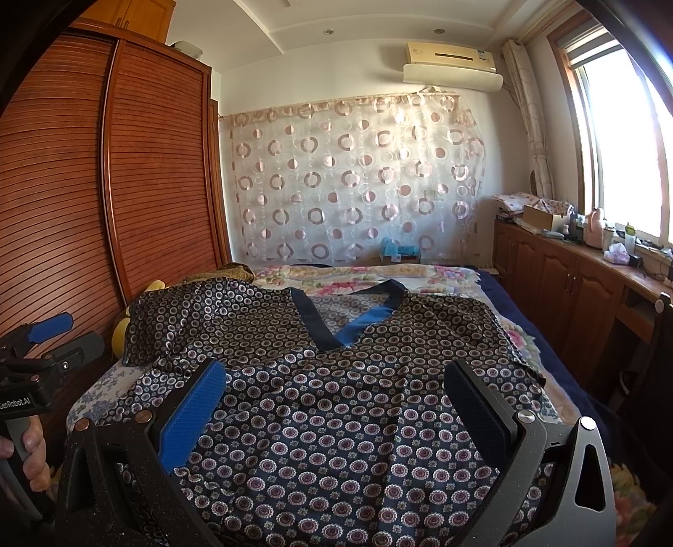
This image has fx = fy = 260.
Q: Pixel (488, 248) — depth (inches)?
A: 78.7 in
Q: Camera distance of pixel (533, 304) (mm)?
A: 1382 mm
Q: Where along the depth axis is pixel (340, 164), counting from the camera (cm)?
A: 201.0 cm
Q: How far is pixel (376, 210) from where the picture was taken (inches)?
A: 82.9 in
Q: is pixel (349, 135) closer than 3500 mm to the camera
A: yep
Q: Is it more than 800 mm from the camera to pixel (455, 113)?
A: yep
